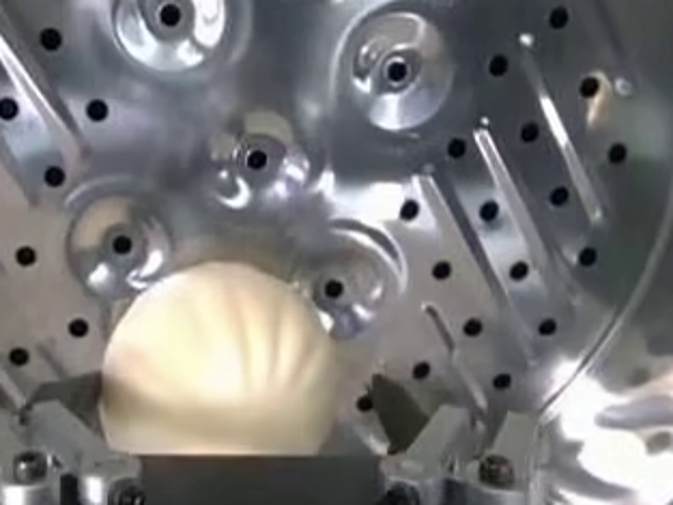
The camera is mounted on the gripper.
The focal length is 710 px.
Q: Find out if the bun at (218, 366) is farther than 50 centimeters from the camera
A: No
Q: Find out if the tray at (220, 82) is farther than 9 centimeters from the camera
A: Yes
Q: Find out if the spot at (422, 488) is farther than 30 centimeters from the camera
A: No
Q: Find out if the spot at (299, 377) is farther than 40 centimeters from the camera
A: No
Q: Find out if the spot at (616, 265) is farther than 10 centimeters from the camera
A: Yes
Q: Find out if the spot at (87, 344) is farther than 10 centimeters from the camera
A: Yes
